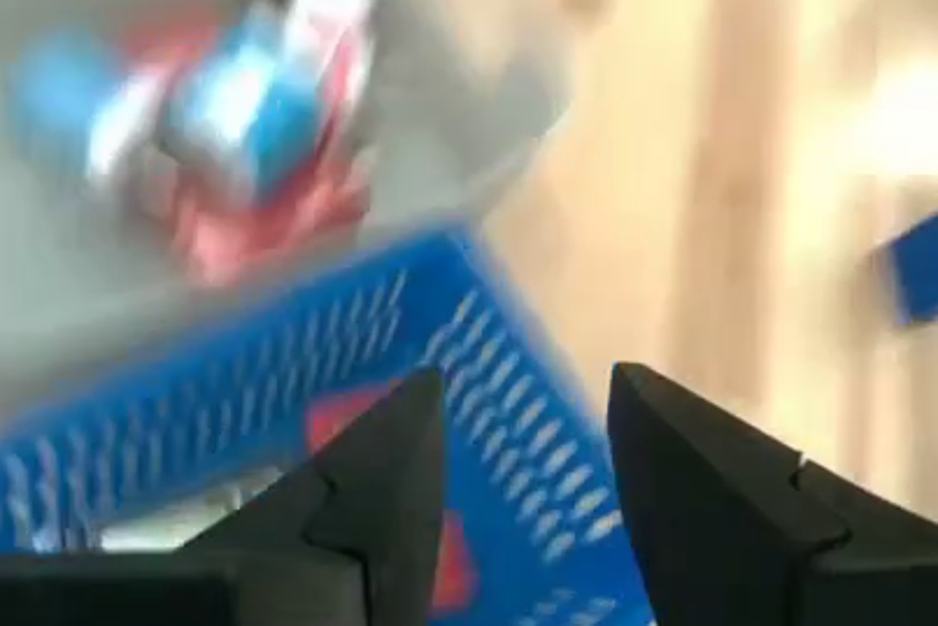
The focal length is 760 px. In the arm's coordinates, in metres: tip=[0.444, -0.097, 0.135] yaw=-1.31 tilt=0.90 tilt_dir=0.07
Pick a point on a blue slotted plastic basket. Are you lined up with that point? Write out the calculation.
Blue slotted plastic basket: pixel (192, 417)
Where the gripper would land if it went straight down: (403, 553)
Gap right in the image ~ -0.062 m
Gap up in the image ~ 0.026 m
Image right, in the arm's axes = (cos(yaw), sin(yaw)) = (cos(-1.31), sin(-1.31)) = (0.258, -0.966)
Image up, in the arm's axes = (-sin(yaw), cos(yaw)) = (0.966, 0.258)
Move = gap right * image right + gap up * image up = -0.062 * (0.258, -0.966) + 0.026 * (0.966, 0.258) = (0.009, 0.067) m
New position = tip + move = (0.444, -0.097) + (0.009, 0.067) = (0.453, -0.030) m
Distance to move = sqrt(0.009**2 + 0.067**2) = 0.068 m
Lined up (within 0.02 m)? 0.068 >= 0.02, so no
